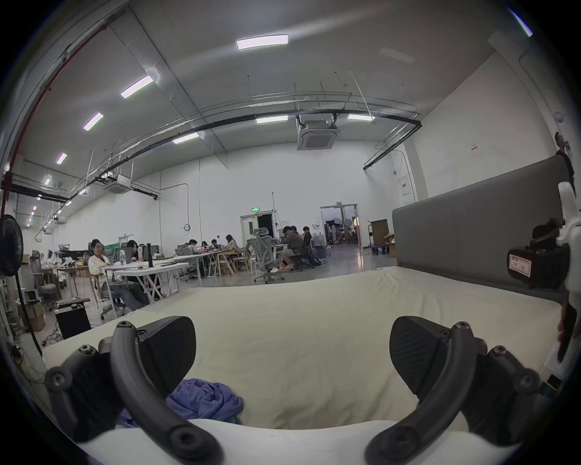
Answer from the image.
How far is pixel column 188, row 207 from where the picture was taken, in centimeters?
703.4 cm
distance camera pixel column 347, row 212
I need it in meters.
7.625 m
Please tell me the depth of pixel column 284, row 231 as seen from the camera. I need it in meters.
4.570 m
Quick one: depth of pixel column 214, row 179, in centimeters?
715.4 cm
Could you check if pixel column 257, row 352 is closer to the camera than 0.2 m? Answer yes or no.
no
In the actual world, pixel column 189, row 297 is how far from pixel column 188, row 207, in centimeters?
731.6 cm
